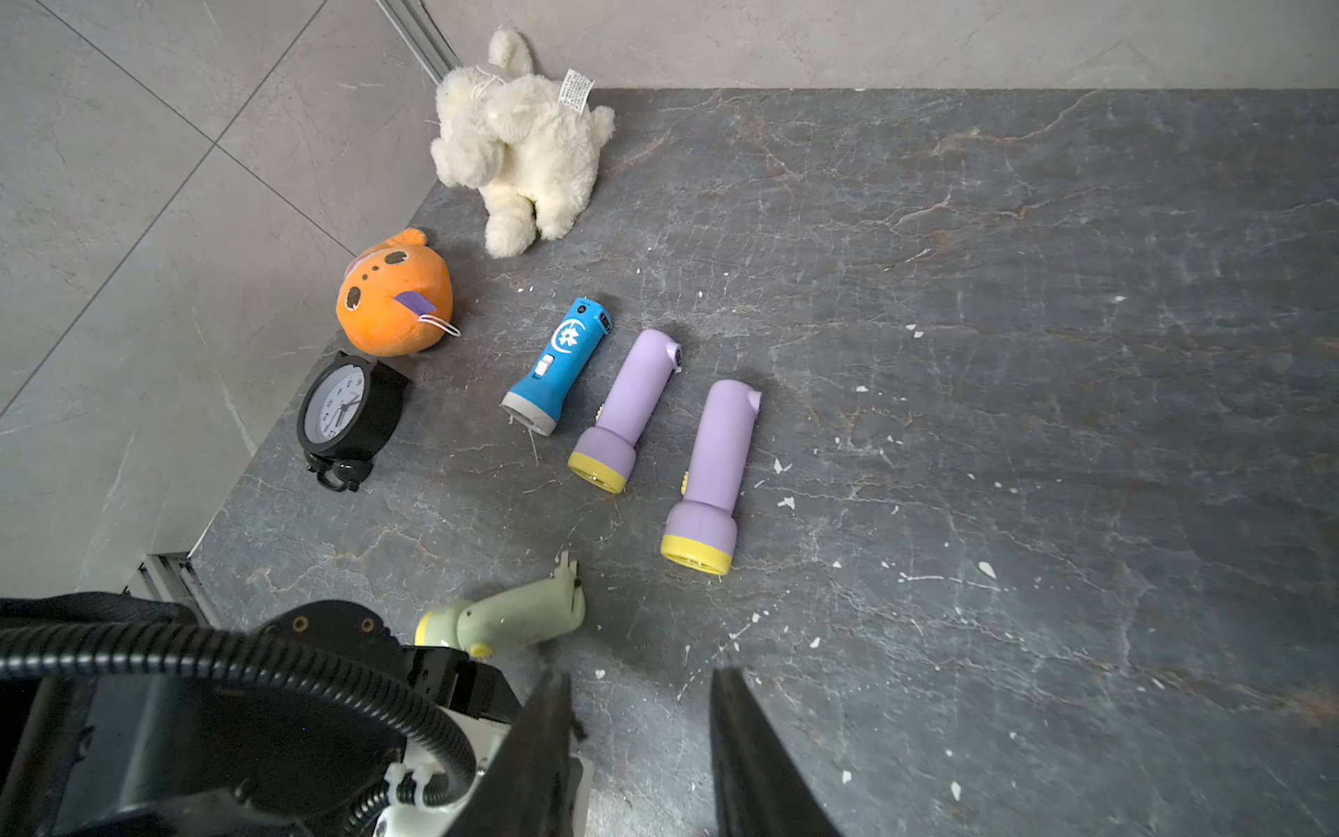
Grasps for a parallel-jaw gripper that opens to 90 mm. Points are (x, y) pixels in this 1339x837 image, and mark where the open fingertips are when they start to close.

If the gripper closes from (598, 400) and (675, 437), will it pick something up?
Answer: Yes

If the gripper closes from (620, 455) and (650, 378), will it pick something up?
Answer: No

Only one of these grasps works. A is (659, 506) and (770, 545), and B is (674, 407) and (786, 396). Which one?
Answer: A

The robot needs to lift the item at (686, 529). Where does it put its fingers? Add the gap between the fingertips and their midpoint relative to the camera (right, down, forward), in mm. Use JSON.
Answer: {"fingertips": [[681, 472], [762, 483]], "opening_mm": 59, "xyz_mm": [52, 38, 329]}

